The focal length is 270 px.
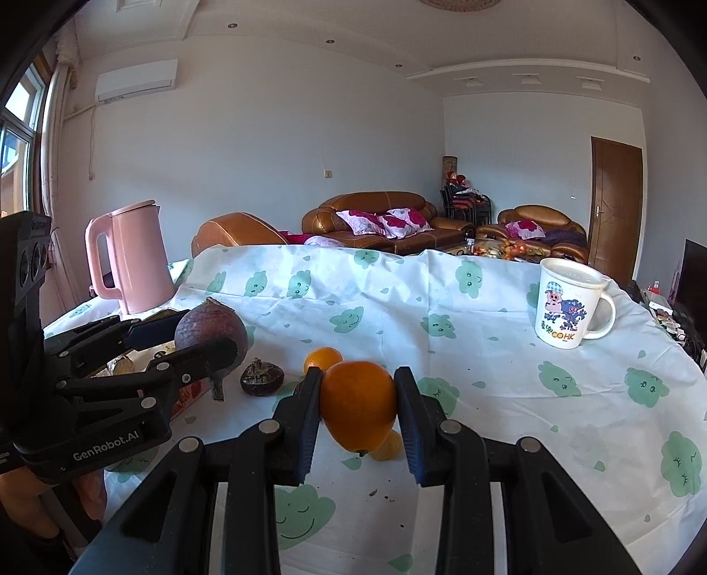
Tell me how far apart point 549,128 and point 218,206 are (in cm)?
450.9

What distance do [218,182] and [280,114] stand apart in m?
0.985

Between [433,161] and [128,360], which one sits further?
[433,161]

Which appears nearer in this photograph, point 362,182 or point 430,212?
point 362,182

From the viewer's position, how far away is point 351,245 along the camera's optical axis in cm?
221.1

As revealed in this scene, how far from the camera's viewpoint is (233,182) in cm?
220.3

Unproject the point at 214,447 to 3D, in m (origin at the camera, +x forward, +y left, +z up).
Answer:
(0.069, 0.045, -0.045)

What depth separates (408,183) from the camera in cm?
371.2

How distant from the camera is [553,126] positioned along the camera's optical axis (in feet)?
8.348

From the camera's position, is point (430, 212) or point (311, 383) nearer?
point (311, 383)

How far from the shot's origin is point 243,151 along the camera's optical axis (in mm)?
2154

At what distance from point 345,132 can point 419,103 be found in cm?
171.9

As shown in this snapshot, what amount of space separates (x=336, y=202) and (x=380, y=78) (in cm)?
211.5

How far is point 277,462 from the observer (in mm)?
66

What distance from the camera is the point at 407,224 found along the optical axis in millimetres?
2906

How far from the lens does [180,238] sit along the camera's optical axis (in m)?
2.022

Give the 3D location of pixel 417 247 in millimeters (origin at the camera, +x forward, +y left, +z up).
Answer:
(2635, -605, 574)
